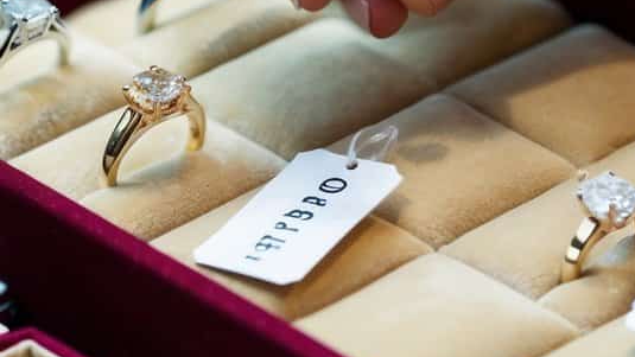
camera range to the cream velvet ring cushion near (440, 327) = 22.3 inches
